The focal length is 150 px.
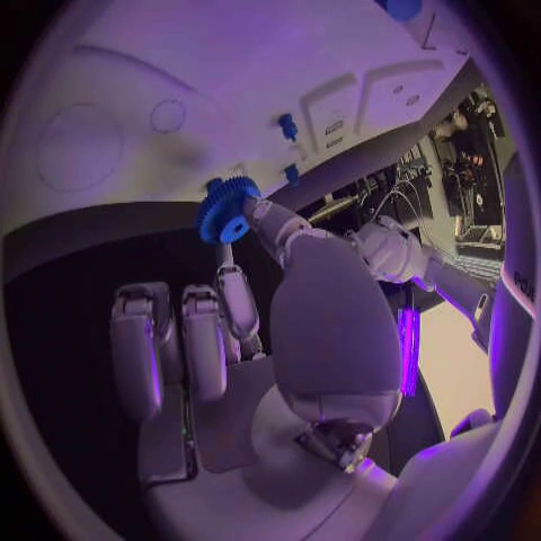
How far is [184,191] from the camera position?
0.154 m

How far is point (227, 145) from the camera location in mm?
124

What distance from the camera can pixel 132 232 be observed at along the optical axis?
0.168 meters

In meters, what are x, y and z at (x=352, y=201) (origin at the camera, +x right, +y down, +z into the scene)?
(0.861, -0.551, 1.334)

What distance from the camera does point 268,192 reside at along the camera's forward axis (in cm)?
29.0

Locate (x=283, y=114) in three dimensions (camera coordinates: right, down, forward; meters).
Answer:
(0.015, -0.114, 0.112)

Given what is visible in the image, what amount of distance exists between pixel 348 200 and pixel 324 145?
145.0 cm

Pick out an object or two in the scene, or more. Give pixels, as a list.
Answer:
- gear [229,211]

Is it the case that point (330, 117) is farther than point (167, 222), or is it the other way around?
point (167, 222)

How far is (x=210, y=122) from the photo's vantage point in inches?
3.54

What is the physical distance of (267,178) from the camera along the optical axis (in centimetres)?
23.1

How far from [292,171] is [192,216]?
0.594 feet

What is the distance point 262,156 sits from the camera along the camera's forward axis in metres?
0.166

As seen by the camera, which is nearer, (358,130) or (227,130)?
(227,130)

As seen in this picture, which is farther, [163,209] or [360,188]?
[360,188]

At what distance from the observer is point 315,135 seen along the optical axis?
0.496 feet

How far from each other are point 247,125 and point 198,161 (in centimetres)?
5.3

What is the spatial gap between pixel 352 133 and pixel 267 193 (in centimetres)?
18.0
